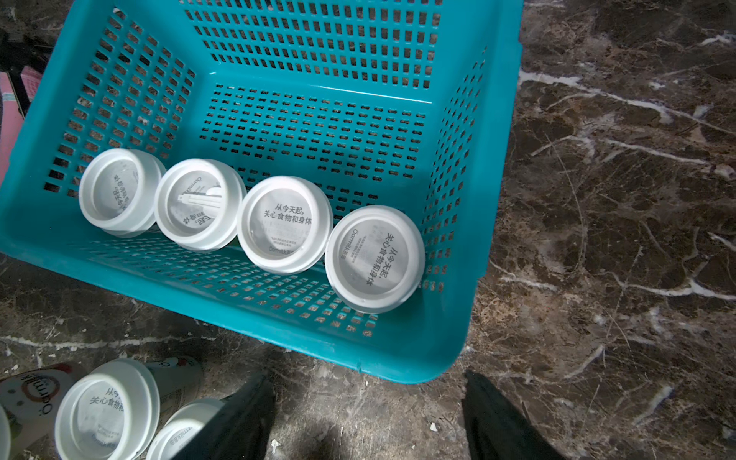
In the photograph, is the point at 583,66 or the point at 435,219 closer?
the point at 435,219

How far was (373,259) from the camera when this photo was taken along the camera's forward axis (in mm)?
181

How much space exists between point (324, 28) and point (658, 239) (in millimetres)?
343

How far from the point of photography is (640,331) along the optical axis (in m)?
0.220

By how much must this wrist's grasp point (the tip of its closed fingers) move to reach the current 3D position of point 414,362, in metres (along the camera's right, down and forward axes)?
(0.027, 0.014, 0.046)

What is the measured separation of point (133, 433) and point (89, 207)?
0.168 metres

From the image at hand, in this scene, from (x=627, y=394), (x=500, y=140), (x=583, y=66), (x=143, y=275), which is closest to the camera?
(x=500, y=140)

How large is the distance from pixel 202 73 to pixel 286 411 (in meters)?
0.352

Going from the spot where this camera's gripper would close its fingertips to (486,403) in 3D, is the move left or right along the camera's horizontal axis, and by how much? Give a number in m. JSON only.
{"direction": "right", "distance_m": 0.035}

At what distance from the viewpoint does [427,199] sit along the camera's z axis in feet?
0.800

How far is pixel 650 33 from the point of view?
25.8cm

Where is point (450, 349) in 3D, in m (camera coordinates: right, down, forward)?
(0.046, 0.057, 0.139)

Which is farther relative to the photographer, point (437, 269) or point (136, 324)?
point (136, 324)

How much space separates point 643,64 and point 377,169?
0.278 meters

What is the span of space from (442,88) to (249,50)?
20.2 cm

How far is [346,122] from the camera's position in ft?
0.936

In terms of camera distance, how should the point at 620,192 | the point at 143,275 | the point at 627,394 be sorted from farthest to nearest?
1. the point at 620,192
2. the point at 627,394
3. the point at 143,275

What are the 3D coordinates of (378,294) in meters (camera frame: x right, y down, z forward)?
(0.010, 0.037, 0.176)

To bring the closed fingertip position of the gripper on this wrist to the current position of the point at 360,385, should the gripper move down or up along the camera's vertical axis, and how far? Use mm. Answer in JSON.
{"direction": "down", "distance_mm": 80}

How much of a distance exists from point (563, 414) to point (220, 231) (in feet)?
1.032

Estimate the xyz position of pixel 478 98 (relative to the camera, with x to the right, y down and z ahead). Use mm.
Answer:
(76, -85, 172)

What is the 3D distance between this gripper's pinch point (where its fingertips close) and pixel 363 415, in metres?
0.175

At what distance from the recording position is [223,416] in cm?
7.1

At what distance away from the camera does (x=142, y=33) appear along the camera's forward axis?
24.3 centimetres

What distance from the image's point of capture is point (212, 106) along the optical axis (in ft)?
0.986

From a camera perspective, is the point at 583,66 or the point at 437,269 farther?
the point at 583,66

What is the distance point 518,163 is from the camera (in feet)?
0.836
